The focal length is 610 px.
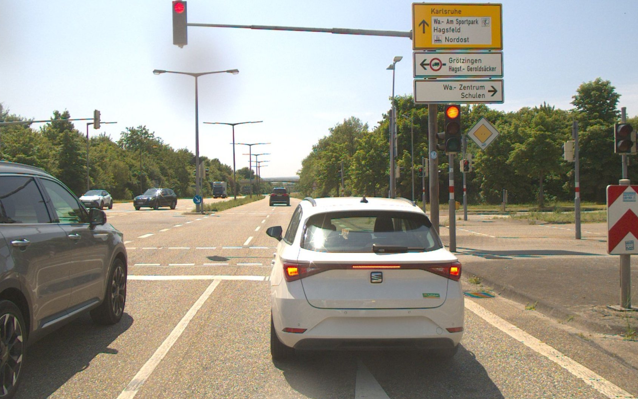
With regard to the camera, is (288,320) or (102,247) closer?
(288,320)

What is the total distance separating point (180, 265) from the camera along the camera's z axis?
40.8 ft

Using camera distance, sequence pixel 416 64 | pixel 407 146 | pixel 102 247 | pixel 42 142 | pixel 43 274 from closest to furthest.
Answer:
pixel 43 274
pixel 102 247
pixel 416 64
pixel 407 146
pixel 42 142

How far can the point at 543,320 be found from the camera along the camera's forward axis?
7145mm

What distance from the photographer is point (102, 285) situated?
20.9ft

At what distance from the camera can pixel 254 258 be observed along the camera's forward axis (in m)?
13.8

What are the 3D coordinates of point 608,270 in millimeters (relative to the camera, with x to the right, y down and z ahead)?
(5087, 1184, 10784)

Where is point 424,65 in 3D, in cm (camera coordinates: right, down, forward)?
(296, -357, 1703)

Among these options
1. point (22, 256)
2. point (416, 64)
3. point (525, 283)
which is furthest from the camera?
point (416, 64)

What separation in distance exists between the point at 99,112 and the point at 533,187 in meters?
40.5

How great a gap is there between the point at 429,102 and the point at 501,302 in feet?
31.2

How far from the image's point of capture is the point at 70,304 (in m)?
5.48

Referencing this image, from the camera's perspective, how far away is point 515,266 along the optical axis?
37.1 ft

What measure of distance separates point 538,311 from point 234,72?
1388 inches

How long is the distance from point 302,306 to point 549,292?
197 inches

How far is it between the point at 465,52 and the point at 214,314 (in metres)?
12.2

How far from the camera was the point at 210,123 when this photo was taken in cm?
6948

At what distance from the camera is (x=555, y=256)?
13566mm

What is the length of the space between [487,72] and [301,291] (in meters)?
13.9

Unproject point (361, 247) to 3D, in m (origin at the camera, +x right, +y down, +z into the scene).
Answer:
(0.34, 0.37, 4.86)

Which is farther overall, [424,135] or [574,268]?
[424,135]

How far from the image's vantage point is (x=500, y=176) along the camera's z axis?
5588cm
